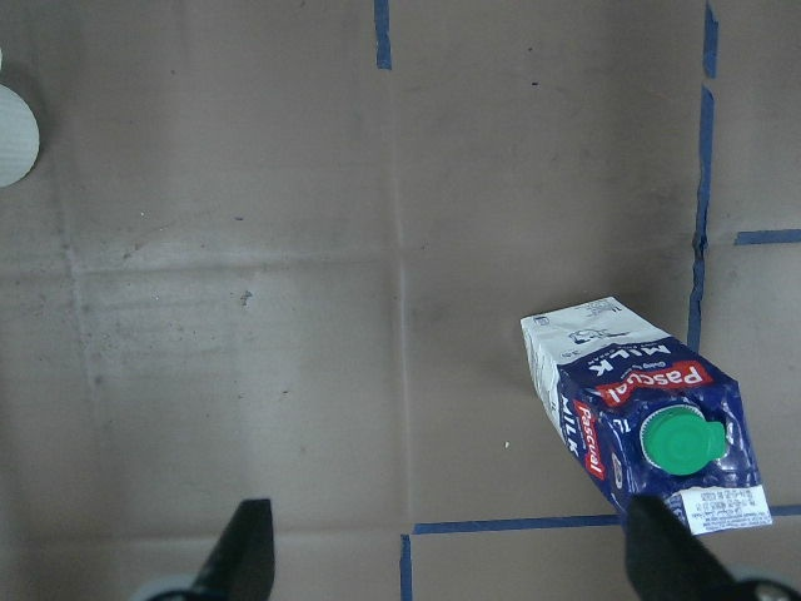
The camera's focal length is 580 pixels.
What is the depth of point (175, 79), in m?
0.423
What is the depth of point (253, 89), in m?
0.425
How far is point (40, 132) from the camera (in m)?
0.429
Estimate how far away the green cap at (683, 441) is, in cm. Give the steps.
True size ≈ 3.5 cm
Edges: (646, 421), (714, 458)
Size in pixels = sqrt((714 - 646)^2 + (458 - 421)^2) = 77 px
Depth = focal length * true size / size in pixels = 580 * 3.5 / 77 = 26.4 cm
